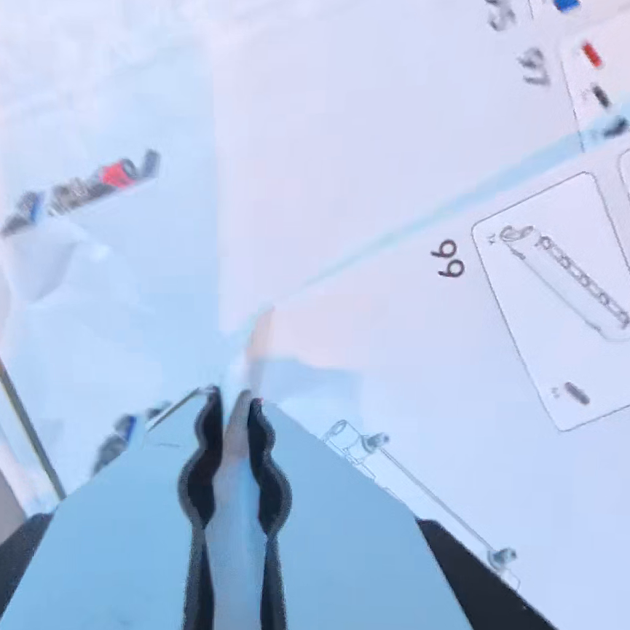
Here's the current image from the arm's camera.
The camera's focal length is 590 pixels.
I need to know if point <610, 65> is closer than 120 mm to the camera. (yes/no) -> No
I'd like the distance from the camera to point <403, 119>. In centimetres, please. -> 16 cm
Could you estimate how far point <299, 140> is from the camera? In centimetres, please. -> 16 cm
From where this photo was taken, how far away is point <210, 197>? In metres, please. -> 0.15 m
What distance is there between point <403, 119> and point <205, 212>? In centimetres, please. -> 5 cm
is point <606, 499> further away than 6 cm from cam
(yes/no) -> Yes
